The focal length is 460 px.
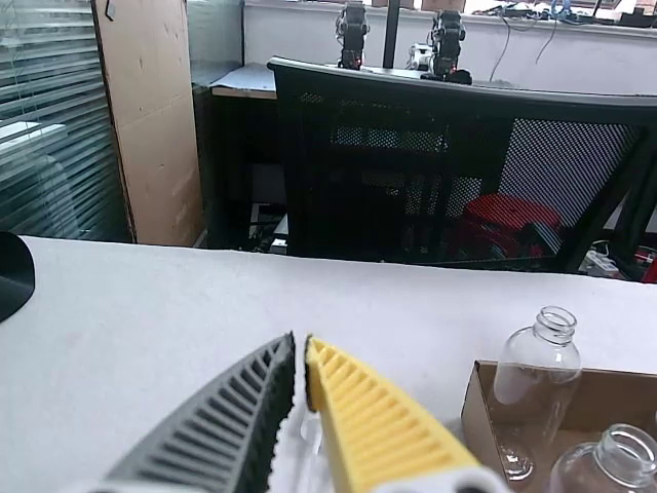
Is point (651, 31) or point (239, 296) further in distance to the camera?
point (651, 31)

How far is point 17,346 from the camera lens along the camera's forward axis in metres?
0.418

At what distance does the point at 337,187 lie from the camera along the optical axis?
763mm

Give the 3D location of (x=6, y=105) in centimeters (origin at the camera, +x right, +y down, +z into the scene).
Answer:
(-53.3, -23.3, 75.8)

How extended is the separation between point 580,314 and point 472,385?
0.234 meters

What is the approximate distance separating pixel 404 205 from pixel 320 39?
1.727 m

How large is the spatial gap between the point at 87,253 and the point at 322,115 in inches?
14.79

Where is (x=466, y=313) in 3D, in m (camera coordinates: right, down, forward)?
(0.143, 0.070, 0.491)

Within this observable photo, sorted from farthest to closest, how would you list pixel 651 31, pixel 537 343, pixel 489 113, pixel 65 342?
pixel 651 31
pixel 489 113
pixel 65 342
pixel 537 343

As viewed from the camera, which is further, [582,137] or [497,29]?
[497,29]

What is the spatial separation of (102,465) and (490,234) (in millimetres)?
652

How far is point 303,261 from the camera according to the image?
571 mm

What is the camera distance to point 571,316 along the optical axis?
27.6 cm

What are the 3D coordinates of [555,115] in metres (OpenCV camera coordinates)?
(0.299, -0.175, 0.618)

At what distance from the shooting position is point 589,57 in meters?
1.980

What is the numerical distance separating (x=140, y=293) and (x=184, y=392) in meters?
0.164

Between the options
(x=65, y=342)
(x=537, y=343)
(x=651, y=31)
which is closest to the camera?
(x=537, y=343)

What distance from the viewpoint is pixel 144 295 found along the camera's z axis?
49.6 cm

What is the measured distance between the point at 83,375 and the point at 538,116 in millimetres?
606

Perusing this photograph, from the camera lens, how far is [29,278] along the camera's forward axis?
49.2 centimetres

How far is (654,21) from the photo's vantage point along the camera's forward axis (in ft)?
6.186

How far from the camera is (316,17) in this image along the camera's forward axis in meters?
2.171

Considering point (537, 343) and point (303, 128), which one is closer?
point (537, 343)
